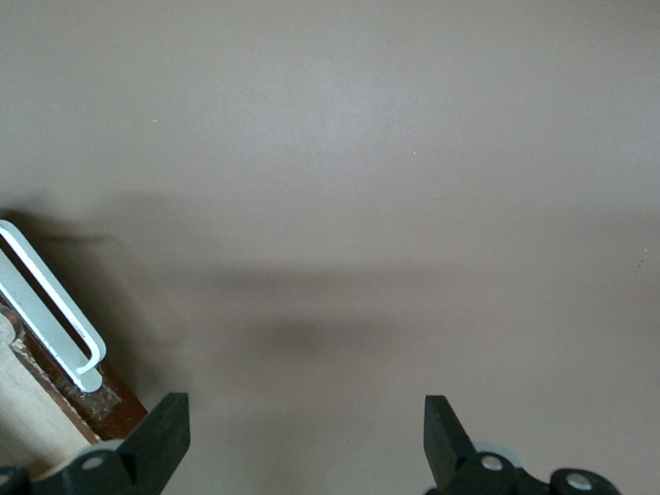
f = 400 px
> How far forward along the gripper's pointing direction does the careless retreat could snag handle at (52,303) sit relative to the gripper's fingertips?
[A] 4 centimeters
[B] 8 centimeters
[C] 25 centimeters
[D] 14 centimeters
[C] 25 centimeters
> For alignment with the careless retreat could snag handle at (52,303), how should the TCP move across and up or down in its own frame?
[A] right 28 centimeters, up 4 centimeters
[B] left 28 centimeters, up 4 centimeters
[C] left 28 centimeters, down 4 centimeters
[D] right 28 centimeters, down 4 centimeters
[C] left 28 centimeters, down 4 centimeters
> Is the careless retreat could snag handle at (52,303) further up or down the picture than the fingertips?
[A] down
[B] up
[B] up
